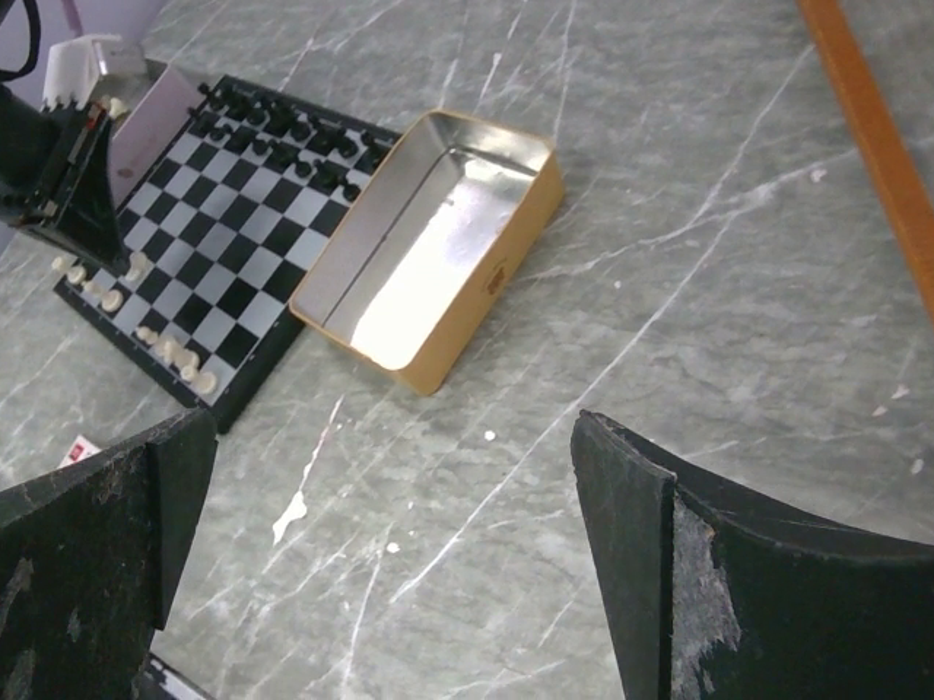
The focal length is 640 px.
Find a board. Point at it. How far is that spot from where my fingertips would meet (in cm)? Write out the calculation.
Where the fingertips would meet: pixel (391, 426), depth: about 14.9 cm
Board: pixel (229, 215), depth: about 56.4 cm
Forward = object depth - fingertip depth = 56.4 - 14.9 = 41.5 cm
Right of the fingertips: about -16.0 cm
Down from the fingertips: about -13.6 cm
Straight-line distance = sqrt(forward^2 + right^2 + down^2) = sqrt(41.5^2 + (-16.0)^2 + (-13.6)^2) = 46.5 cm
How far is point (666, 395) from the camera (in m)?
0.379
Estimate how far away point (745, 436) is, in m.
0.354
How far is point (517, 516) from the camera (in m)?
0.383
